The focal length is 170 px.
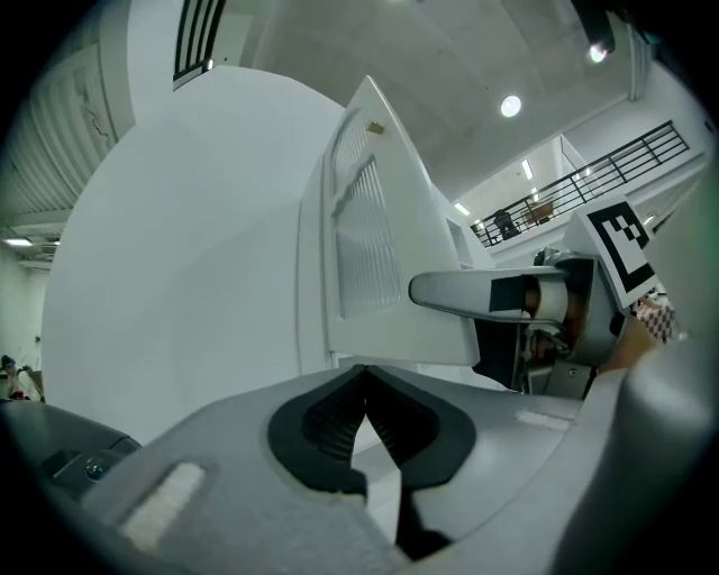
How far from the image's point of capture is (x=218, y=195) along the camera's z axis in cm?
49.3

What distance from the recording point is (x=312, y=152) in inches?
32.22

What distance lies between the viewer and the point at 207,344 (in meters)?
0.38

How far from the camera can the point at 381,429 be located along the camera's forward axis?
0.08 metres

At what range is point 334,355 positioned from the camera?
34.7cm

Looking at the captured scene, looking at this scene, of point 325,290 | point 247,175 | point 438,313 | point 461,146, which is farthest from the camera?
point 461,146

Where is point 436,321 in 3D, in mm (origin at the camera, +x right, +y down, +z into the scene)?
(66, 32, 139)

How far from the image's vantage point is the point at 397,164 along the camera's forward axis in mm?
177

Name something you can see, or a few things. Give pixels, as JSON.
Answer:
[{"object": "door", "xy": [365, 248]}]

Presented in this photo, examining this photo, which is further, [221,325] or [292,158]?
[292,158]

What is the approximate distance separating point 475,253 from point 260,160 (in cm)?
219.1

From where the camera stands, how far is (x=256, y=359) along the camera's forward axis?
450 mm

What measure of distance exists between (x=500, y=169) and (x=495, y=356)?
603.5 cm

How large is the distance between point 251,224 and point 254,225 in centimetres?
1.3

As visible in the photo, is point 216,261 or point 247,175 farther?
point 247,175

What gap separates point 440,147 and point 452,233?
4371mm

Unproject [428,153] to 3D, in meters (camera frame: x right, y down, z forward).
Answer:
(1.833, -3.581, 3.727)

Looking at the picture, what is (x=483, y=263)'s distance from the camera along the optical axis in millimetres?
1885
